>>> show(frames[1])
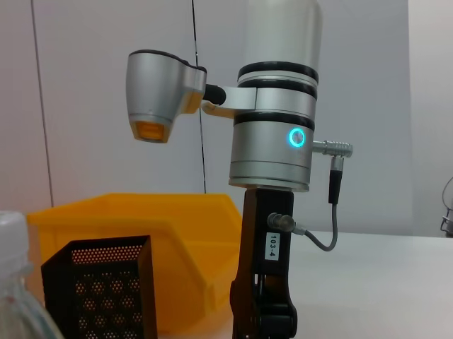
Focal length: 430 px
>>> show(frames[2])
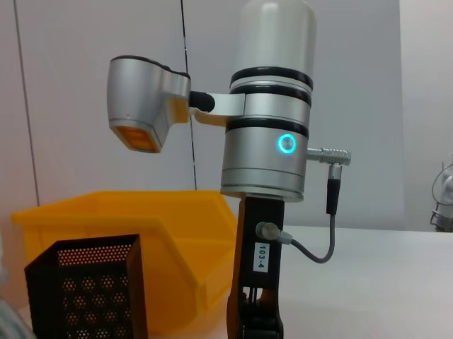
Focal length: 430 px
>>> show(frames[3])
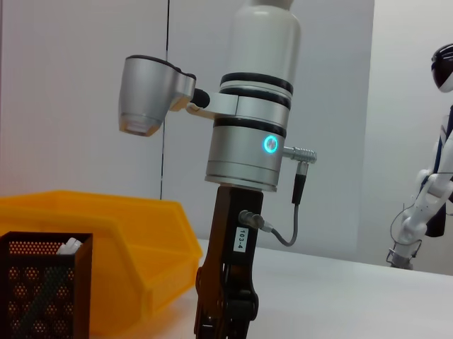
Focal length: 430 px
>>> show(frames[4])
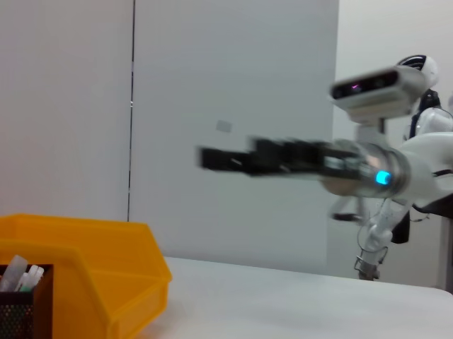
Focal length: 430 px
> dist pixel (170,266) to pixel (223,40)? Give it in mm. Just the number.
433
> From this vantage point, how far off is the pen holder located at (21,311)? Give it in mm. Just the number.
295
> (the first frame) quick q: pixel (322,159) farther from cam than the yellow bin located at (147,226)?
Yes
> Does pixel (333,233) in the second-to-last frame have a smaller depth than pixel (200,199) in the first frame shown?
No
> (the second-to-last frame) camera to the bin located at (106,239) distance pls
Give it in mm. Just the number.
404
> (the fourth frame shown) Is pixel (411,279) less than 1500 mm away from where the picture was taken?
No
